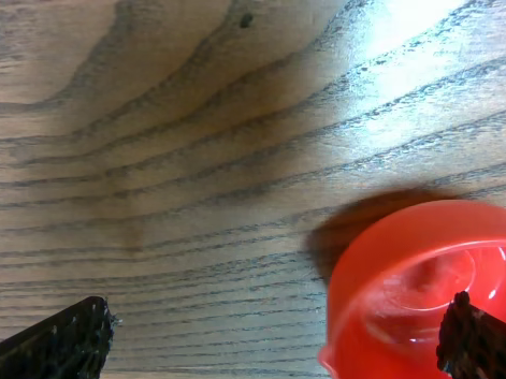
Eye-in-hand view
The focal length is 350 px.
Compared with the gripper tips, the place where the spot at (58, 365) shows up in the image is lower.
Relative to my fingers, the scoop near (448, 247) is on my right.
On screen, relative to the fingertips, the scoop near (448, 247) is higher.
